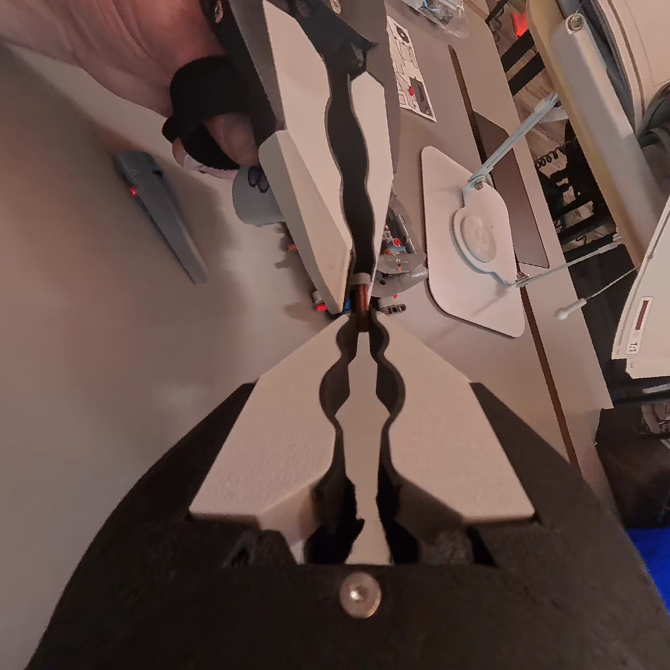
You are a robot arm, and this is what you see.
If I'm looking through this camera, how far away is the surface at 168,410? 0.210 meters
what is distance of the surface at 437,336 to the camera 0.347 meters
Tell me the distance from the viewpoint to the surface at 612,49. 0.255 meters
